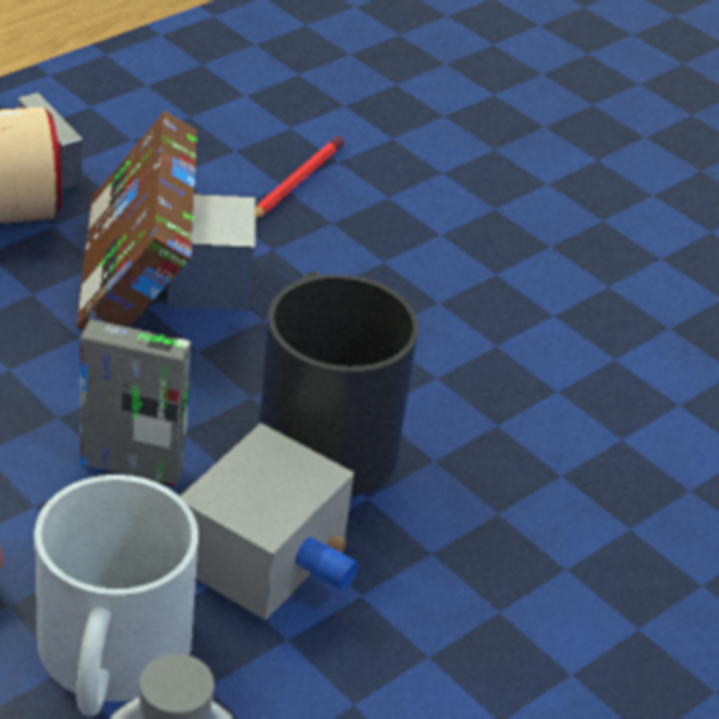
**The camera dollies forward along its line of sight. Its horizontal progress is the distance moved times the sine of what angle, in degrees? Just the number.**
50

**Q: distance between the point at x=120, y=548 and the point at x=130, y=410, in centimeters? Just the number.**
8.7

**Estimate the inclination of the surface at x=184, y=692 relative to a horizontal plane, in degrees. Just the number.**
0

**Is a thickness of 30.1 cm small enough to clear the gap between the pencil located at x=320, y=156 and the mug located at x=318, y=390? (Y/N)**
N

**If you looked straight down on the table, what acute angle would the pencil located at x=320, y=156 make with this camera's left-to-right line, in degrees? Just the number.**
60

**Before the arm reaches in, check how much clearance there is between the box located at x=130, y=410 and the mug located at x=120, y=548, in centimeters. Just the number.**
7.7

